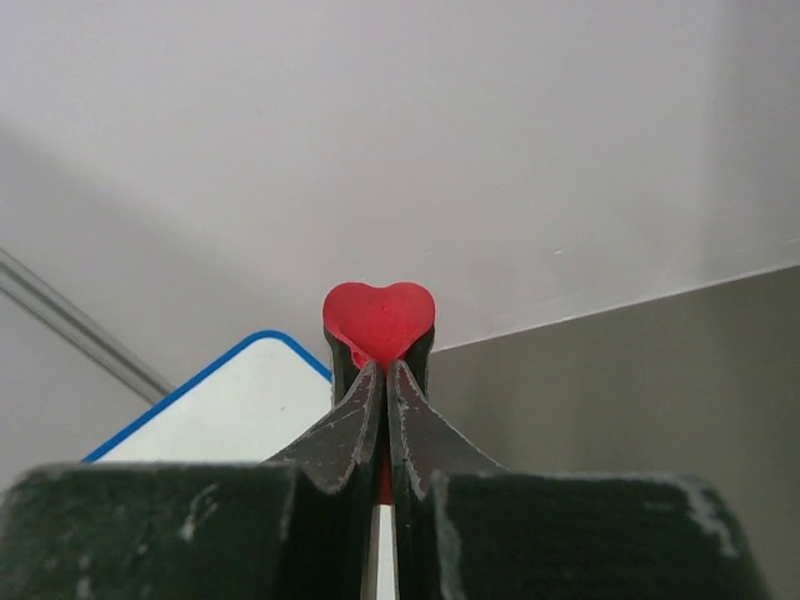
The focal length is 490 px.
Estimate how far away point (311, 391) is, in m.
0.310
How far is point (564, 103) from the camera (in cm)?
28.3
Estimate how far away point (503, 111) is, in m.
0.297
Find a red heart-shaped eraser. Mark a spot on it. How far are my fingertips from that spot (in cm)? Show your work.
Where the fingertips would meet: pixel (387, 370), depth: about 14.9 cm
Red heart-shaped eraser: pixel (379, 321), depth: about 15.2 cm
Forward = object depth - fingertip depth = 15.2 - 14.9 = 0.3 cm
Right of the fingertips: about -0.3 cm
Down from the fingertips: about -1.5 cm
Straight-line distance = sqrt(forward^2 + right^2 + down^2) = sqrt(0.3^2 + (-0.3)^2 + (-1.5)^2) = 1.6 cm
